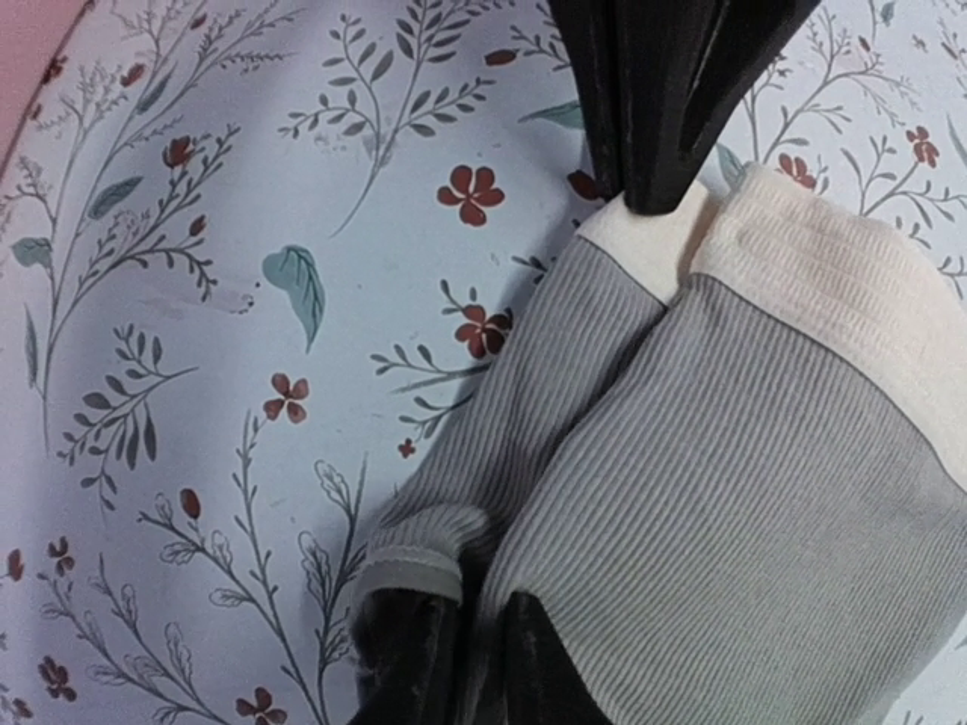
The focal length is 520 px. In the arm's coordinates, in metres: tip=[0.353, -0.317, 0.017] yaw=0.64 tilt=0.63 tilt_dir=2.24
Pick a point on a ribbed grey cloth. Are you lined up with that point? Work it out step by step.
Ribbed grey cloth: at (741, 539)
Spot straight below the gripper: (482, 595)
Error right in the picture ~ 0.054 m
Error up in the picture ~ 0.012 m
Picture right, in the arm's axes = (cos(yaw), sin(yaw)) = (cos(0.64), sin(0.64)) = (0.802, 0.597)
Picture up, in the arm's axes = (-sin(yaw), cos(yaw)) = (-0.597, 0.802)
Move = error right * picture right + error up * picture up = 0.054 * (0.802, 0.597) + 0.012 * (-0.597, 0.802) = (0.036, 0.042) m
Target = tip + move = (0.353, -0.317) + (0.036, 0.042) = (0.389, -0.275) m
Distance to move = sqrt(0.036**2 + 0.042**2) = 0.055 m
Lined up (within 0.02 m)? 0.055 >= 0.02, so no
